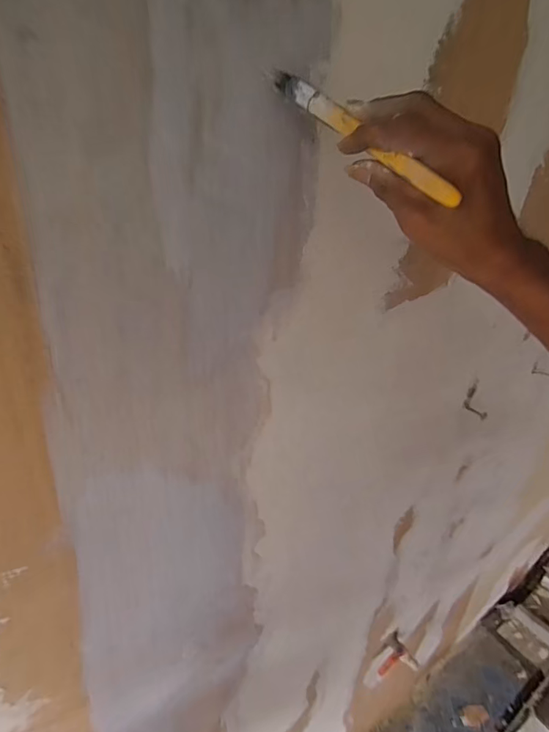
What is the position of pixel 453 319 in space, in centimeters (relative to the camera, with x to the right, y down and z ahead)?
(28.2, -7.4, 69.0)

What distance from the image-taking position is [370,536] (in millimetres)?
876

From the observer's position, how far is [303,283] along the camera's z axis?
19.53 inches

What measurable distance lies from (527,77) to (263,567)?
79.9 cm

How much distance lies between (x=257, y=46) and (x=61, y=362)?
1.005ft

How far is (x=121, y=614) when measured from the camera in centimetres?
53.8

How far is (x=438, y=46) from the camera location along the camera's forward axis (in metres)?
0.468

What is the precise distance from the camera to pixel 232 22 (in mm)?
338

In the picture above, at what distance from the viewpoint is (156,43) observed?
1.033ft

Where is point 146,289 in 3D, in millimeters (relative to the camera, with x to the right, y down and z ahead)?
(-113, -67, 386)

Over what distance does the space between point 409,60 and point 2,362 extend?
50.5 centimetres

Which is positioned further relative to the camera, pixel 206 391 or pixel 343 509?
pixel 343 509

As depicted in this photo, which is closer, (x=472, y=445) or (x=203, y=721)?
(x=203, y=721)

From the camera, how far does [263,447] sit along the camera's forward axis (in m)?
0.569

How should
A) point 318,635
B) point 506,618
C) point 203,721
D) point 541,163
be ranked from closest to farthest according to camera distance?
point 541,163 < point 203,721 < point 318,635 < point 506,618

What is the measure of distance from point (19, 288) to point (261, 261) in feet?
0.722

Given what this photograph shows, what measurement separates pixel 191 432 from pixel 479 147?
36.8 centimetres

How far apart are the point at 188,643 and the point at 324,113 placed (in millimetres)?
705

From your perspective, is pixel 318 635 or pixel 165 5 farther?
pixel 318 635

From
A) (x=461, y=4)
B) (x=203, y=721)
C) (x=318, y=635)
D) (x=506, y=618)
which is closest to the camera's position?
(x=461, y=4)

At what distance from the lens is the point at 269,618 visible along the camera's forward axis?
30.28 inches

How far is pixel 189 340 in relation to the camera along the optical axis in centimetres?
43.6

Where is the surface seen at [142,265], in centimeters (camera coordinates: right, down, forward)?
(-11.2, -8.6, 37.4)
